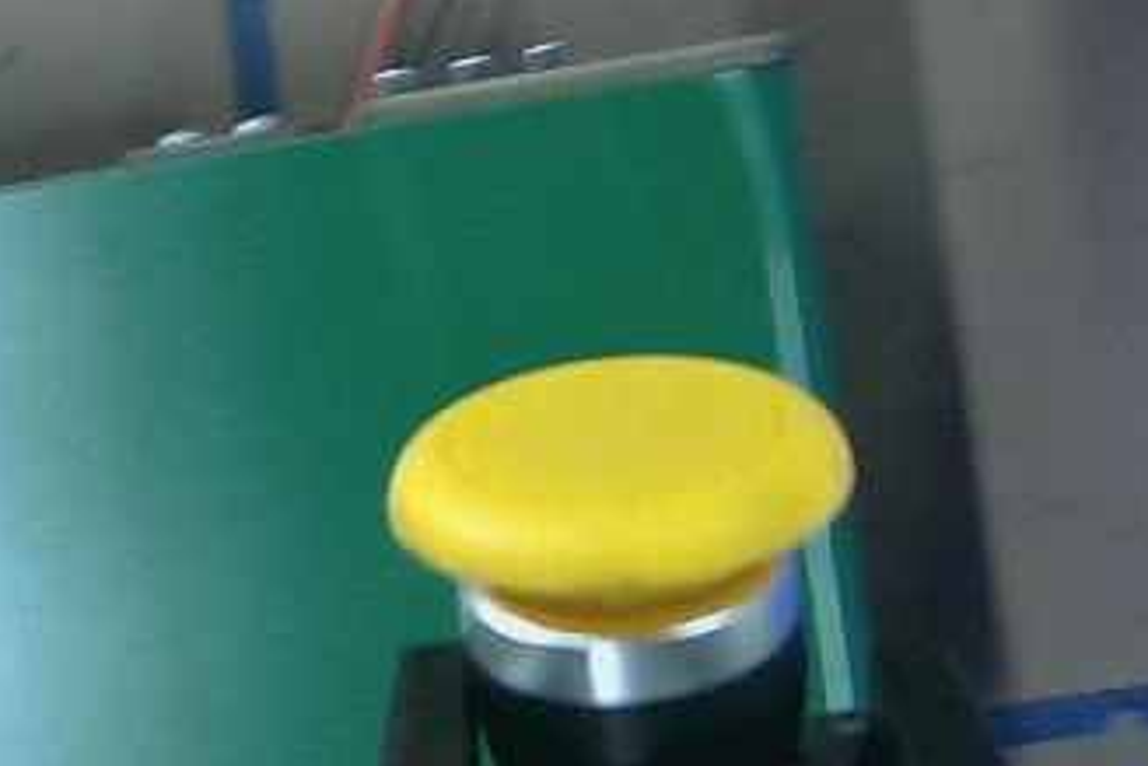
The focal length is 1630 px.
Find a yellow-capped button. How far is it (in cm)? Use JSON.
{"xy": [628, 491], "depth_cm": 14.3}
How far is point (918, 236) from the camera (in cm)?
36.6
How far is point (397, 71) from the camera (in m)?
0.367
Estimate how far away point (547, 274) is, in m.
0.300
